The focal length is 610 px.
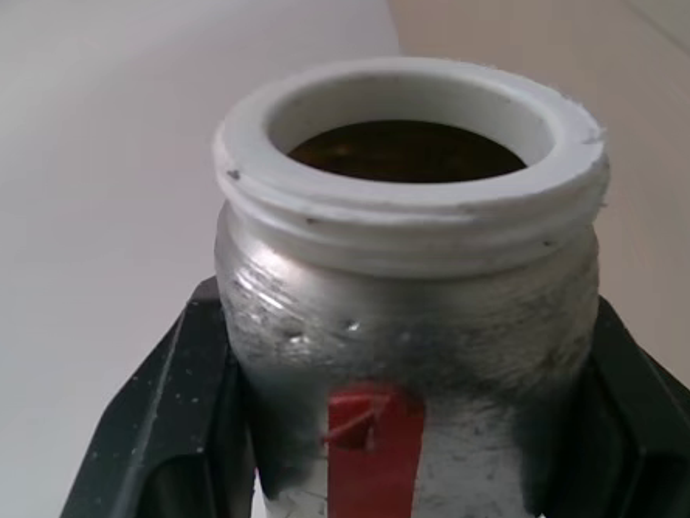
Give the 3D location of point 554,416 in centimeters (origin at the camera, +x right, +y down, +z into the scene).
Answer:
(2.3, 1.7, 6.9)

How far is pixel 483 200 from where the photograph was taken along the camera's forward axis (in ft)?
0.18

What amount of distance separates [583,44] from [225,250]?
34.5cm

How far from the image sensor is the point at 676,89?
28.7 cm

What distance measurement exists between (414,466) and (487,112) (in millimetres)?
40

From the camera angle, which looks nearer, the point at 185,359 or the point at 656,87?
the point at 185,359

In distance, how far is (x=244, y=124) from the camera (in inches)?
2.51

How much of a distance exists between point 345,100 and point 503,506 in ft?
0.17

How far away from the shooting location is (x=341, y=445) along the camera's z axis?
0.209 feet

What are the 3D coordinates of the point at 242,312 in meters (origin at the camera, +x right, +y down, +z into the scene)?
(-0.011, 0.006, 0.065)

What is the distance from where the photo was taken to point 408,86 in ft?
0.23

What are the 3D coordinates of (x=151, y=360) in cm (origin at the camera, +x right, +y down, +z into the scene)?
(-2.3, 1.2, 7.1)

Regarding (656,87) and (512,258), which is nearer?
(512,258)

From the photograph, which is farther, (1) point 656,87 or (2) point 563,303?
(1) point 656,87

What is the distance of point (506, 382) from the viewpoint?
62mm

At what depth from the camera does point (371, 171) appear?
0.08 meters

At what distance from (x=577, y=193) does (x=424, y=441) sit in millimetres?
29

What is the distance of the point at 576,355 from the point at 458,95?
32 mm

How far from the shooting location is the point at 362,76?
0.07m

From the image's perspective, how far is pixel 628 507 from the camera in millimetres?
64

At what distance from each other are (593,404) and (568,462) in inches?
0.40
